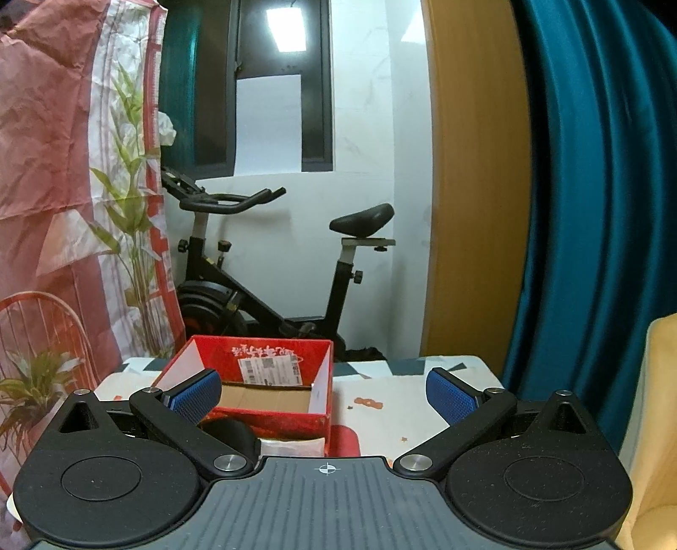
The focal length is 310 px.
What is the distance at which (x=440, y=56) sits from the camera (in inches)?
25.75

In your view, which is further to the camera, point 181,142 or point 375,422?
point 181,142

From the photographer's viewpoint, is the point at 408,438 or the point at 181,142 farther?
the point at 181,142

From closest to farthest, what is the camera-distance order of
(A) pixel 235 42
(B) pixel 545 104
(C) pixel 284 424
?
(C) pixel 284 424 → (B) pixel 545 104 → (A) pixel 235 42

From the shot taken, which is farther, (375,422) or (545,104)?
(545,104)

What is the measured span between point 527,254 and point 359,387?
665 millimetres

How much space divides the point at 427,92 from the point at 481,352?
848mm

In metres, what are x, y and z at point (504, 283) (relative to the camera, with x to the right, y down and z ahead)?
(0.552, -0.043, 0.873)

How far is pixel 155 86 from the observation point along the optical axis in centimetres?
81.4

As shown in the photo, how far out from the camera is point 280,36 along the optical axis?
121.9 centimetres

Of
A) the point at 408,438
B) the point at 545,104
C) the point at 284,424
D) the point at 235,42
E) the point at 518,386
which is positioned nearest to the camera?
the point at 284,424

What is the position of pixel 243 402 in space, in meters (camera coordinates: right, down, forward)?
(-0.178, 0.227, 0.638)

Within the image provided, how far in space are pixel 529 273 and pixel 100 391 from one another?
1.275 meters

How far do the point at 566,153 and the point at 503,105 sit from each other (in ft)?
0.755

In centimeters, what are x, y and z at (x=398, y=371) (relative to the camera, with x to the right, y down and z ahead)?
(17.6, 18.2, 74.8)

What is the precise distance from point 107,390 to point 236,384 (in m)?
0.348

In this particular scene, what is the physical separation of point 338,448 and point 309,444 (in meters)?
0.114

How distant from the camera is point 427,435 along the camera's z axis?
0.534m

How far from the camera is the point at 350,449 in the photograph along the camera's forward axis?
513 millimetres

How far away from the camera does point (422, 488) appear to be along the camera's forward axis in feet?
0.161

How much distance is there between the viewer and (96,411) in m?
0.065

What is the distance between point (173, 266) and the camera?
1232 mm

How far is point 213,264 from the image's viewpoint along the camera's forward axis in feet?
3.939
